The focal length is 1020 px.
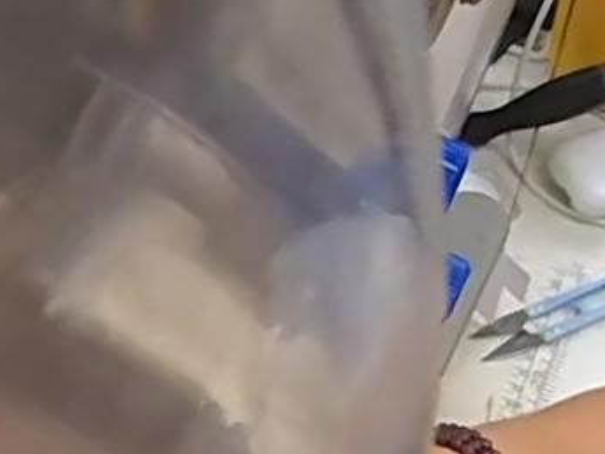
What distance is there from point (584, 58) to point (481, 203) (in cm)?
19.3

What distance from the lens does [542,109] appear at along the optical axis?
0.564 meters

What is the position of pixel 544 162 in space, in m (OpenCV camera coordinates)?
(0.142, -0.038, 0.588)

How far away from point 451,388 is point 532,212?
0.126m

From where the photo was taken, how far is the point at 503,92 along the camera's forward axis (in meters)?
0.624

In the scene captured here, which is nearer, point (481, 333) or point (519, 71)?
point (481, 333)

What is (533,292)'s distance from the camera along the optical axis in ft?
1.778

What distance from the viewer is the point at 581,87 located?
1.789ft

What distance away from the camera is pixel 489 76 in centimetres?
64.2

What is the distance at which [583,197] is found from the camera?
0.564 m

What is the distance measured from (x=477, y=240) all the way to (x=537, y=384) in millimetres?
99

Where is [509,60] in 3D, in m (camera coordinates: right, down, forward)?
(0.132, -0.106, 0.643)

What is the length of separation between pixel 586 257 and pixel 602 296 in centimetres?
2.8

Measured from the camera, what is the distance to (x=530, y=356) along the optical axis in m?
0.513

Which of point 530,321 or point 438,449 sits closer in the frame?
point 438,449

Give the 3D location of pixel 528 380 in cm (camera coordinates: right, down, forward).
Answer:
(11.4, 7.7, 50.6)

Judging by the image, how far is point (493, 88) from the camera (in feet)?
2.072

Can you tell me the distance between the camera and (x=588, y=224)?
56.5 cm

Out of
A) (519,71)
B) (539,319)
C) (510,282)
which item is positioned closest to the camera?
(510,282)

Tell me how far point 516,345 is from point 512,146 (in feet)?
0.448

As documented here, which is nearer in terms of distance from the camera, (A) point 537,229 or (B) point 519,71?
(A) point 537,229

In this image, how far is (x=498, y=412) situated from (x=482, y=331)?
4.3 centimetres

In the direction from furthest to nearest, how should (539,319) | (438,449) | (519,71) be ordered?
(519,71) → (539,319) → (438,449)
